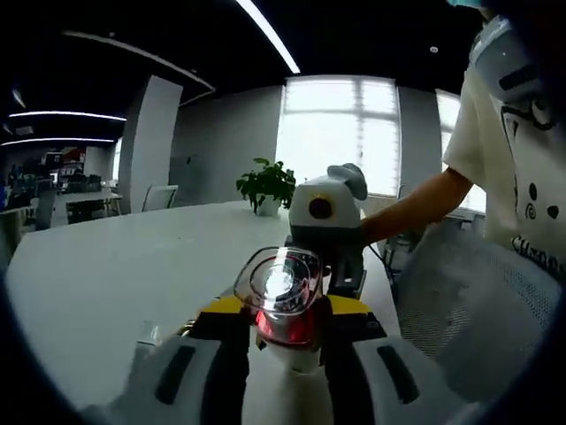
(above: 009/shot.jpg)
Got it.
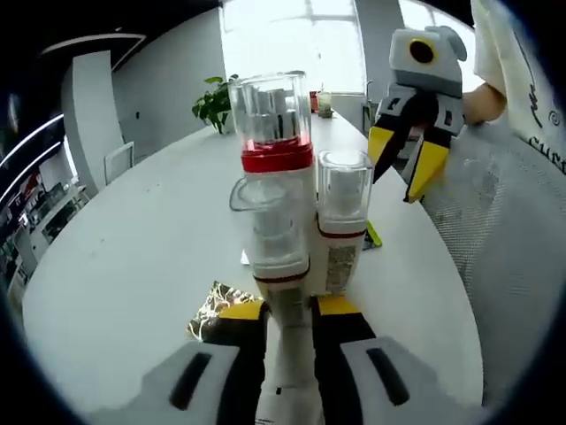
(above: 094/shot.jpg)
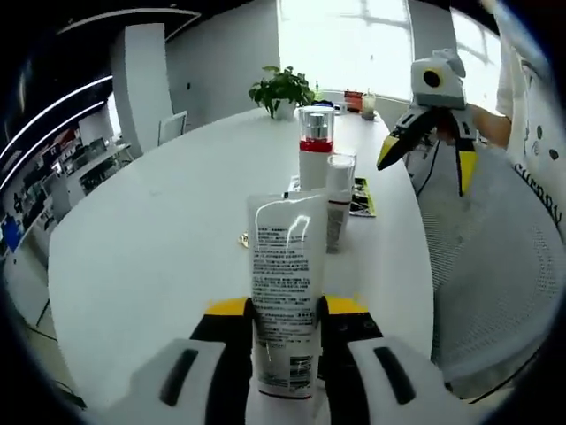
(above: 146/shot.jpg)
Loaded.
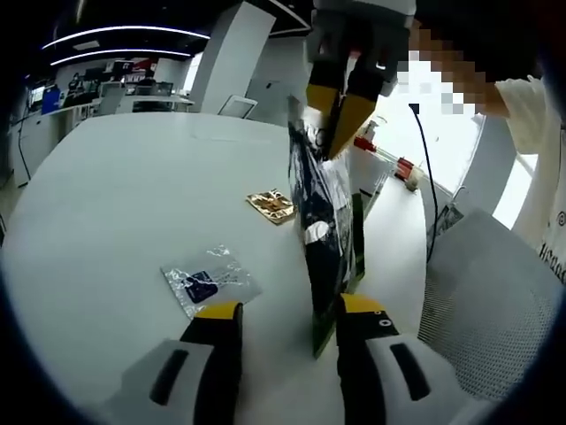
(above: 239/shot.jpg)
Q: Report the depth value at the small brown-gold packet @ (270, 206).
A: about 0.26 meters
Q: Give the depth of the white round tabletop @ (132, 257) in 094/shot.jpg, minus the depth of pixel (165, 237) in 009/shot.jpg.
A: -0.32 meters
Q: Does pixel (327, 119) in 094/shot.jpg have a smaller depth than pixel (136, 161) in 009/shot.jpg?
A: yes
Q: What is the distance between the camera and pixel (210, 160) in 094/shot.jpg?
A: about 0.53 meters
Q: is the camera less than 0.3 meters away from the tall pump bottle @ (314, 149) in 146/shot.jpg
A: yes
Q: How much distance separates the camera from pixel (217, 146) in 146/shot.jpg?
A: about 0.65 meters
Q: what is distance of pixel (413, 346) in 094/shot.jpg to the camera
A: about 0.09 meters
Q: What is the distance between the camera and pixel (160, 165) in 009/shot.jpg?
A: about 2.33 meters
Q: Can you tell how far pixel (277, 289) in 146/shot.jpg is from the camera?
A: about 0.11 meters
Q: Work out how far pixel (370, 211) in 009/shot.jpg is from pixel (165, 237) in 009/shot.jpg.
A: about 2.34 meters
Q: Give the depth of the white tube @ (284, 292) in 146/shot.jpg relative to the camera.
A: about 0.10 meters
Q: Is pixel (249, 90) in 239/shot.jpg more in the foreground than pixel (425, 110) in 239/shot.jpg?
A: no
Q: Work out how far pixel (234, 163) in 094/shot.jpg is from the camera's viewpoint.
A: about 0.47 meters
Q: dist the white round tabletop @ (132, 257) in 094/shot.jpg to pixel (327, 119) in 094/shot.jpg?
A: about 1.01 meters
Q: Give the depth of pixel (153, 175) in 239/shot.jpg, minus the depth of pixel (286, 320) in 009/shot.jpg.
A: 0.13 meters
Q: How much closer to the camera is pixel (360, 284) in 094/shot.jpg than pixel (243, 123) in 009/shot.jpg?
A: 2.58 meters
